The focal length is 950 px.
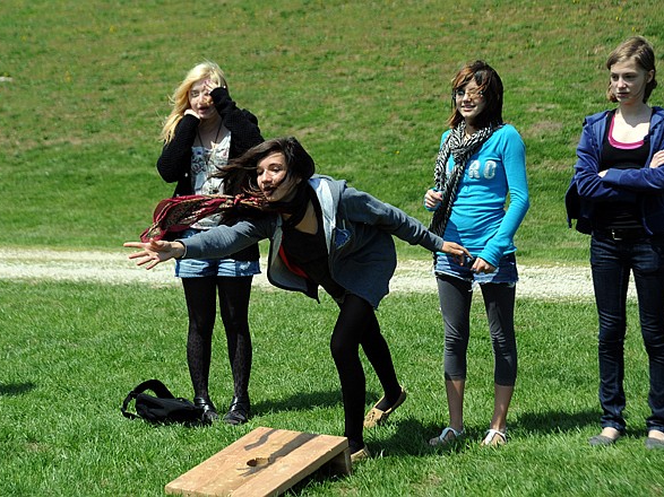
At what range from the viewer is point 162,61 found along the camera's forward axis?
28.0 m

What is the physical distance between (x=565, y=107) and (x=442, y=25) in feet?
25.8

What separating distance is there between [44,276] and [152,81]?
1502 centimetres

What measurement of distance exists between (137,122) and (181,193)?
1893 cm

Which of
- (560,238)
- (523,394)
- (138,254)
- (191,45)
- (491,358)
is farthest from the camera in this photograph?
(191,45)

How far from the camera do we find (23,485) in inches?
184

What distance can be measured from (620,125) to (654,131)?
197 mm

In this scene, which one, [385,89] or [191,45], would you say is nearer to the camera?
[385,89]

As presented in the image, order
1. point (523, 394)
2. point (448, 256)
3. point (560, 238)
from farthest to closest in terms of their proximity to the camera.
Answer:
point (560, 238) > point (523, 394) > point (448, 256)

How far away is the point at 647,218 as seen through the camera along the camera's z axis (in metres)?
4.74

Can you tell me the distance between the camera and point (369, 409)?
19.8 ft

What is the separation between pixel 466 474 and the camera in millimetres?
4512

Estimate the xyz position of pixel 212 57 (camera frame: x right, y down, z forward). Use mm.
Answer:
(-3499, -5596, 27806)

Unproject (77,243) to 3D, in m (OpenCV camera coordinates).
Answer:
(-4.33, -0.09, 16.21)

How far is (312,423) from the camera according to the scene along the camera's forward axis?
569 centimetres

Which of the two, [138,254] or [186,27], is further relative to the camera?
[186,27]

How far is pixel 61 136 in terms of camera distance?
23.9 meters

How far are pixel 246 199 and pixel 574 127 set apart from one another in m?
15.7

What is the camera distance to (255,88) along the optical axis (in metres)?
25.2

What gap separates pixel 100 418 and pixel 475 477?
2.51m

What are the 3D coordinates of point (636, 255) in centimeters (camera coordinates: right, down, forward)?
(154, 4, 482)

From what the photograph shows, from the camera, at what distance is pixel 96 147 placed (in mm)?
22839
